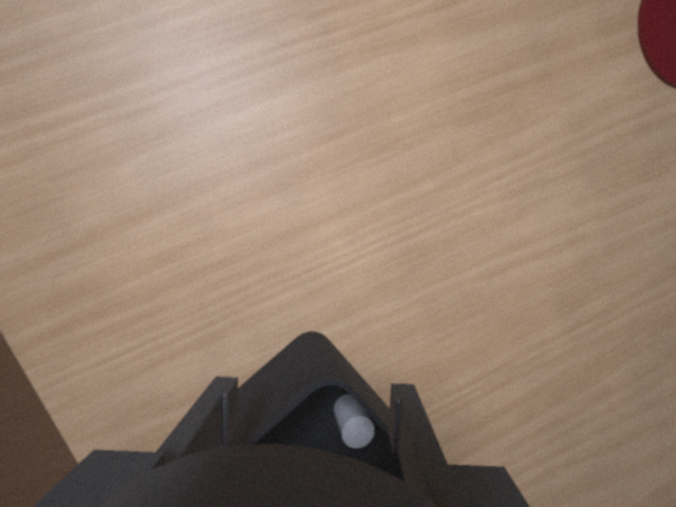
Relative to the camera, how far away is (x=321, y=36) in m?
0.233

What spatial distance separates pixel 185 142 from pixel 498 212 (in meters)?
0.223

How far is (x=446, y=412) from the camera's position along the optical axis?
0.273 metres

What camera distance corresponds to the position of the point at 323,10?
232mm

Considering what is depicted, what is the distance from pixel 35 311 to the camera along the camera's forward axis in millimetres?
216

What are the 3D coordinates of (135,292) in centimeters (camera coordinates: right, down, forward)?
(-12.8, 2.4, 22.5)

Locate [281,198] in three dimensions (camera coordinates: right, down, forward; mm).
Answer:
(-38, -37, 237)

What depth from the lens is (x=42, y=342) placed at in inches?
8.58

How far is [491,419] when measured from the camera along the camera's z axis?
0.281 metres

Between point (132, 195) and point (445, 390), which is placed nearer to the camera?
point (132, 195)

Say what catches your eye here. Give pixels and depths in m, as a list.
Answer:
- cylinder (353, 421): 0.224 m

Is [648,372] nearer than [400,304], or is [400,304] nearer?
[400,304]

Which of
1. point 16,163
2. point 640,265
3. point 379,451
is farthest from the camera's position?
point 640,265

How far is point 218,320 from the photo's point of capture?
23.6cm

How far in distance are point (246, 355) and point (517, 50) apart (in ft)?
0.951

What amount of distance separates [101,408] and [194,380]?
0.058 m

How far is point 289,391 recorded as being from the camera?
0.592 feet

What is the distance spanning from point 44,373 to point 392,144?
0.266 meters
